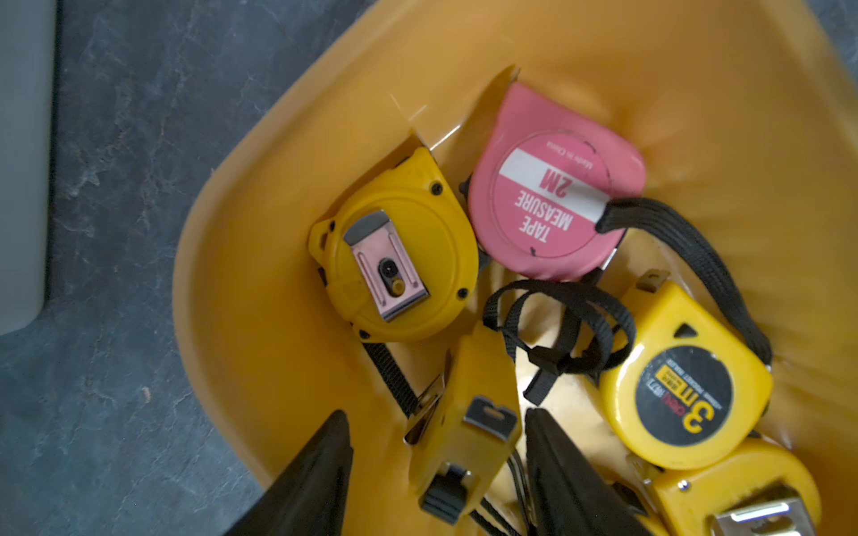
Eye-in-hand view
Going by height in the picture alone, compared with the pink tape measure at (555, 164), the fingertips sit lower.
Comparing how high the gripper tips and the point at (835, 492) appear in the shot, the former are higher.
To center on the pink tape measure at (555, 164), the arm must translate right.
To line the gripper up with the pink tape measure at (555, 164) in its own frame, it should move 0.043 metres right and 0.068 metres up.
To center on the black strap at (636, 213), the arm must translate right.
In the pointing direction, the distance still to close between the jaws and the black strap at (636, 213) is 0.038 metres.
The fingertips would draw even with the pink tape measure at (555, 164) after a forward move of 0.047 metres.
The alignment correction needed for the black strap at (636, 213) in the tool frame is 0.071 metres right and 0.054 metres up.
